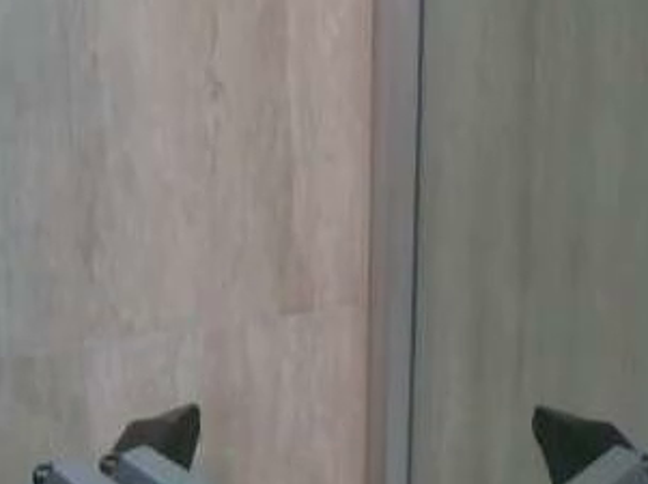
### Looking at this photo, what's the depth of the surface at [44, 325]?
Approx. 571 millimeters

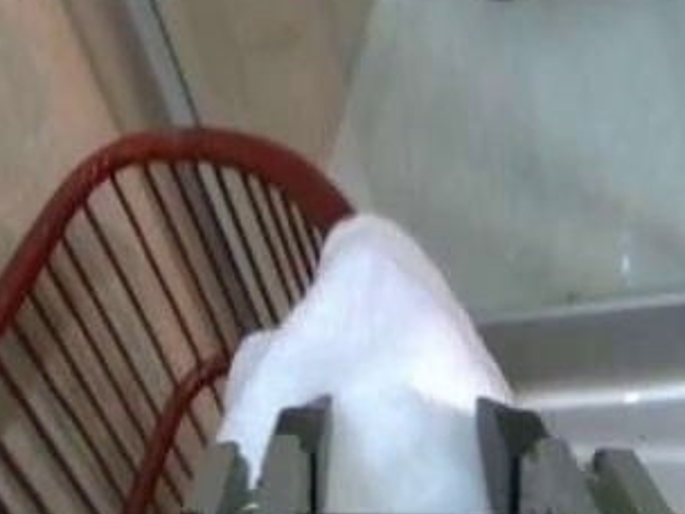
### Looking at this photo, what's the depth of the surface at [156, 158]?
Approx. 401 millimeters

